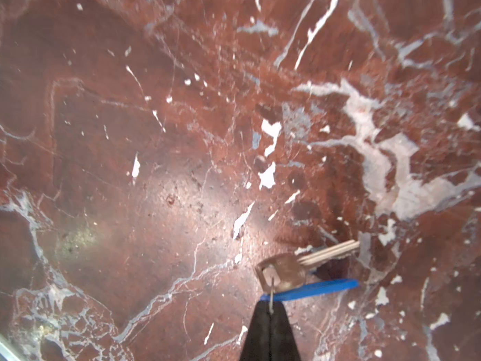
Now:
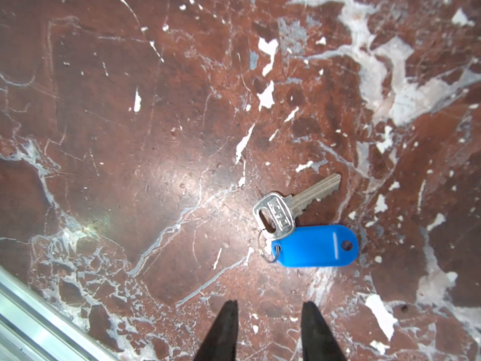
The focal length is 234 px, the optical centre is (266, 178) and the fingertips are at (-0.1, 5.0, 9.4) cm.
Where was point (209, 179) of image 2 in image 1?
[204, 252]
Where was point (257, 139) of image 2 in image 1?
[256, 217]
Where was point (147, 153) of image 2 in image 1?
[143, 218]
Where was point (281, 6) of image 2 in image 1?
[286, 91]
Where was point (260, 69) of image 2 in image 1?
[262, 150]
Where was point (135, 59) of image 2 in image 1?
[137, 126]
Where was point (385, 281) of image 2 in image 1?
out of view
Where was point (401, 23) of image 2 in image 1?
[406, 121]
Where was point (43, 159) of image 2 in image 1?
[36, 212]
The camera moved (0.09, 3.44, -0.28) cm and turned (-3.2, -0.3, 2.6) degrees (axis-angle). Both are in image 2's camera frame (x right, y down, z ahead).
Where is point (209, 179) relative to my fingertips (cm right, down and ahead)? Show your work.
Match in image 1: (204, 252)
Lens distortion: small
Without the rotation = (204, 252) rotated by (3.2, 0.3, -2.6) degrees = (209, 240)
Disparity in y = 240 - 179 = 61 px
Pixels from centre = 240 - 178 = 62 px
Depth = (focal length · move down - pixels from centre · move ahead) / disparity = (234 · 3.44 - 62 · (-0.28)) / 61 = (804.96 - (-17.36)) / 61 = 822.32 / 61 = 13.5 cm
Right of the camera = (x - centre x) · depth / focal length = (209 - 266) · 13.5 / 234 = -3.3 cm
Down from the camera = (y - centre y) · depth / focal length = (179 - 178) · 13.5 / 234 = 0.1 cm
From the fingertips = (right, down, depth) - fingertips = (-3.3, 0.1, 13.5) - (-0.1, 5.0, 9.4) = (-3.2, -4.9, 4.1) cm
Is that point where the fingertips would close? no
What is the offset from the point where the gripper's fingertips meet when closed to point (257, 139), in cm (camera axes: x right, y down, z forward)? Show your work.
Match in image 1: (256, 217)
Lens distortion: small
Without the rotation = (256, 217) rotated by (3.2, 0.3, -2.6) degrees = (259, 204)
Disparity in y = 204 - 139 = 65 px
Pixels from centre = 204 - 178 = 26 px
Depth = (focal length · move down - pixels from centre · move ahead) / disparity = (234 · 3.44 - 26 · (-0.28)) / 65 = (804.96 - (-7.28)) / 65 = 812.24 / 65 = 12.5 cm
Right of the camera = (x - centre x) · depth / focal length = (257 - 266) · 12.5 / 234 = -0.5 cm
Down from the camera = (y - centre y) · depth / focal length = (139 - 178) · 12.5 / 234 = -2.1 cm
From the fingertips = (right, down, depth) - fingertips = (-0.5, -2.1, 12.5) - (-0.1, 5.0, 9.4) = (-0.4, -7.1, 3.1) cm
Is that point where the fingertips would close? no
